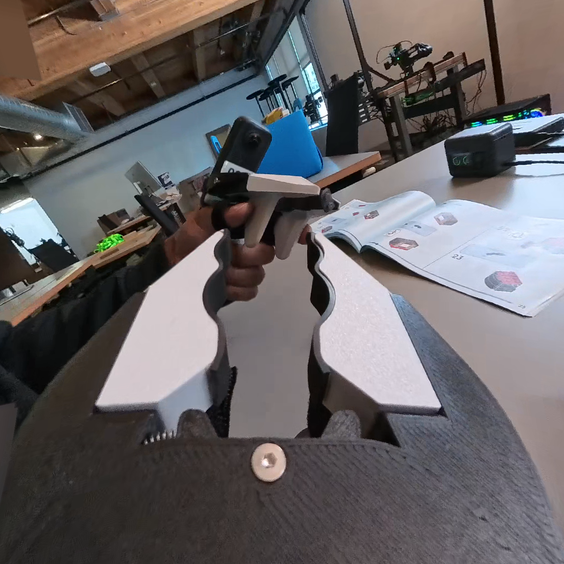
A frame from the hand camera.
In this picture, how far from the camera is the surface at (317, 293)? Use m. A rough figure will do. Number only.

0.11

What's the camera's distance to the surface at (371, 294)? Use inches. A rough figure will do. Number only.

4

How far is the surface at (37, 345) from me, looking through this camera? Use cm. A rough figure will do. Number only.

28

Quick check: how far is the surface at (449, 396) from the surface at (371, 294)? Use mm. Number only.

36

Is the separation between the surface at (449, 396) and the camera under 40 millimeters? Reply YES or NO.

NO

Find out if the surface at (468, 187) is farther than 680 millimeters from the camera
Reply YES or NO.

NO

